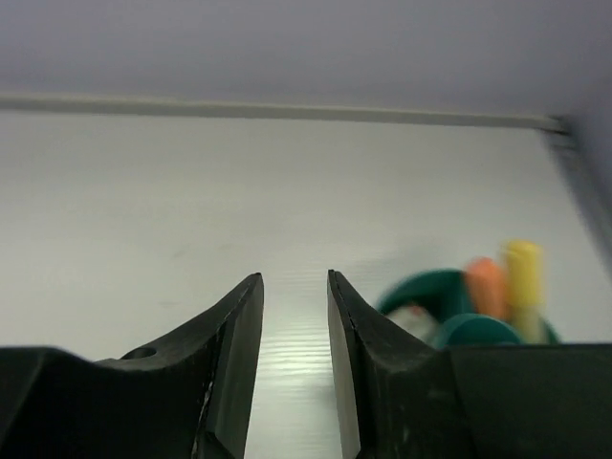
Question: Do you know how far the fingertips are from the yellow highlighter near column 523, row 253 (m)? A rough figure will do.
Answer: 0.18 m

